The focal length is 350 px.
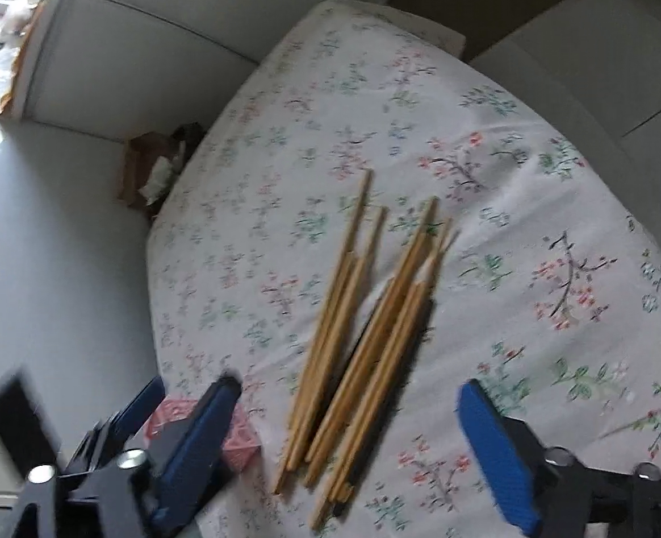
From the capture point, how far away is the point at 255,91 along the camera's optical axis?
17.00 inches

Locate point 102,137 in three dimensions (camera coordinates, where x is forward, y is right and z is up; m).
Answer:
(0.814, -0.663, 0.394)

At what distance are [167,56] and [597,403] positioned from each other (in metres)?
0.989

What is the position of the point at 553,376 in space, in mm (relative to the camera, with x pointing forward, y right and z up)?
(158, 122, -57)

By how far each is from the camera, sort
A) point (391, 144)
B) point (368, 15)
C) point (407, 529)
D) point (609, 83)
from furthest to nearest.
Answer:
point (609, 83), point (368, 15), point (391, 144), point (407, 529)

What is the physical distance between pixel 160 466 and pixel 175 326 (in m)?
0.473

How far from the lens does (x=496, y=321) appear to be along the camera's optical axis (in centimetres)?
19.0

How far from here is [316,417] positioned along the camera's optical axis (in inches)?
10.84

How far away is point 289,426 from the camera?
0.293 m

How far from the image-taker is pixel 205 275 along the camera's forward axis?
1.479 feet

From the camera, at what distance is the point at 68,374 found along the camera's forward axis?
499mm

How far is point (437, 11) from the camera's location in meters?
0.634

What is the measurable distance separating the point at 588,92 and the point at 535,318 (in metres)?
0.498

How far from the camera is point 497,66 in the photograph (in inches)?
20.69

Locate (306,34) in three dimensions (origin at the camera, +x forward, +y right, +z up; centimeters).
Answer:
(38.1, -3.4, 30.4)

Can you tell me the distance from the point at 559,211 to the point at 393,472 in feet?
0.679

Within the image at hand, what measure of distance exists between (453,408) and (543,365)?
0.211ft

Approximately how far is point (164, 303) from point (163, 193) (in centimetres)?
28.5

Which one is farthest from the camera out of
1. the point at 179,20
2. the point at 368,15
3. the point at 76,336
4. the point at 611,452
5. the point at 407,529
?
the point at 179,20

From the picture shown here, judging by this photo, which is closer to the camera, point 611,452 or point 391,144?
point 611,452

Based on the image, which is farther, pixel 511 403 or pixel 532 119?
pixel 532 119

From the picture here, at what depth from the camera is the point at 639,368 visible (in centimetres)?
12.2

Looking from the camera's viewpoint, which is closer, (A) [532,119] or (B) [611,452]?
(B) [611,452]
